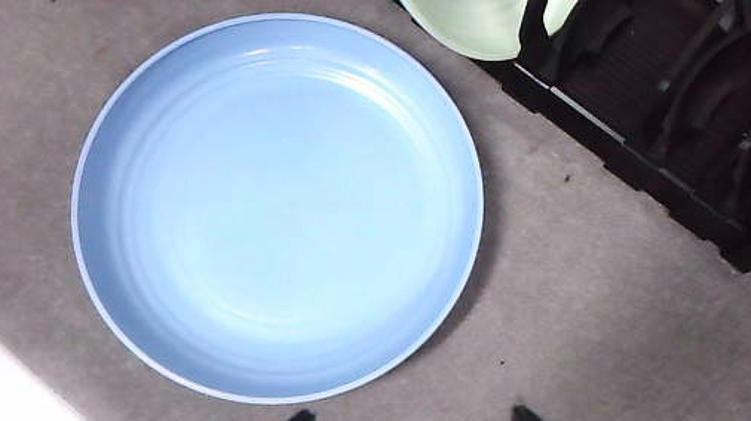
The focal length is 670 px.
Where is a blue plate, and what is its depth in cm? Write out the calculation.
Location: (276, 199)
Edges: (73, 208), (481, 208)
Span in pixels = 481 - 73 = 408 px
True span ≈ 19.9 cm
Depth = focal length · true span / span in pixels = 670 · 19.9 / 408 = 32.7 cm
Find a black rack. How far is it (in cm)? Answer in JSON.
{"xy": [719, 117], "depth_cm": 36.4}
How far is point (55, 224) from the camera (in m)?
0.350
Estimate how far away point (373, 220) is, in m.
0.352
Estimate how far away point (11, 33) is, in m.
0.371
